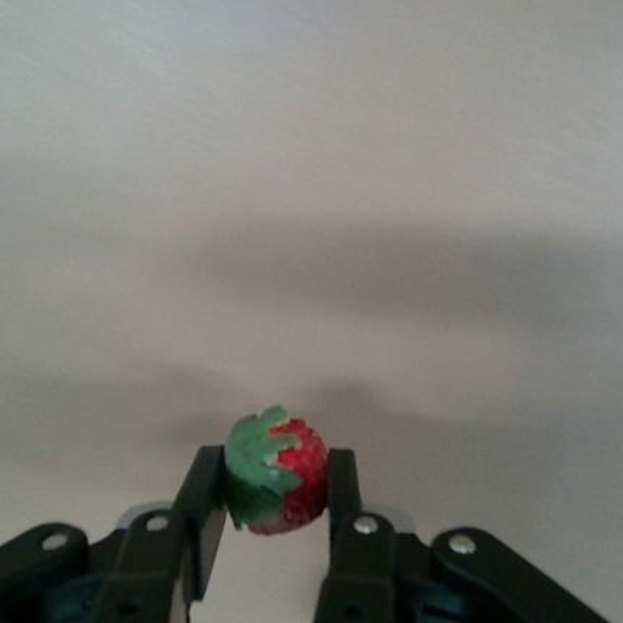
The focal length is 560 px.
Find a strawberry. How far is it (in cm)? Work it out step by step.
Pixel: (275, 489)
Opposite edges: (276, 406), (276, 532)
Size in pixels = 532 − 406 = 126 px
True size ≈ 3.2 cm
Depth = focal length × true size / size in pixels = 560 × 3.2 / 126 = 14.2 cm
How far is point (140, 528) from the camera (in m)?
0.12
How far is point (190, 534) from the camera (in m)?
0.12
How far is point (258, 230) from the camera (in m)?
0.20
